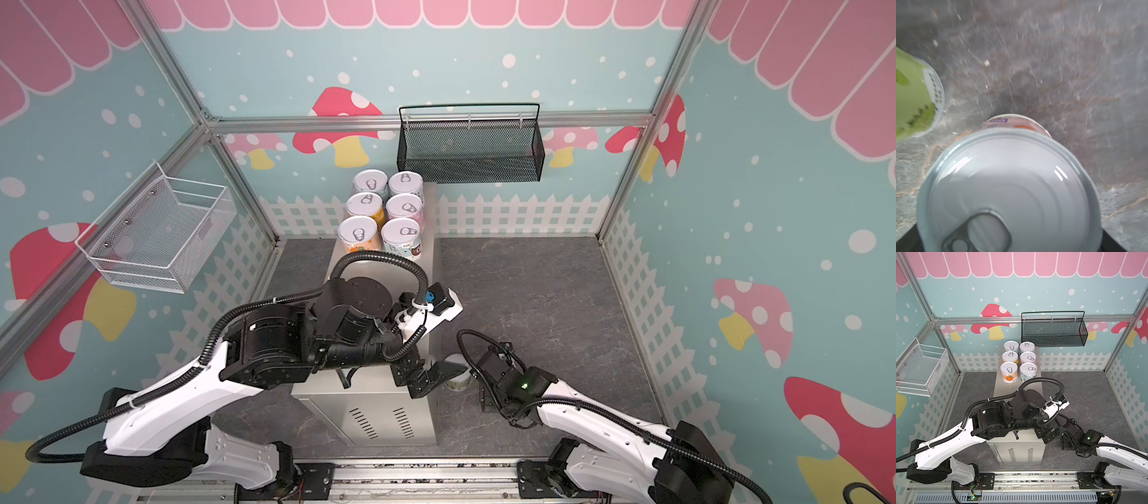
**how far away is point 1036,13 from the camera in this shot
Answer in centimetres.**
12.6

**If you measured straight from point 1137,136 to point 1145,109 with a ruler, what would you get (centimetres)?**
2.4

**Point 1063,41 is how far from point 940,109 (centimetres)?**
12.8

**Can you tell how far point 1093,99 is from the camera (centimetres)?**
13.8

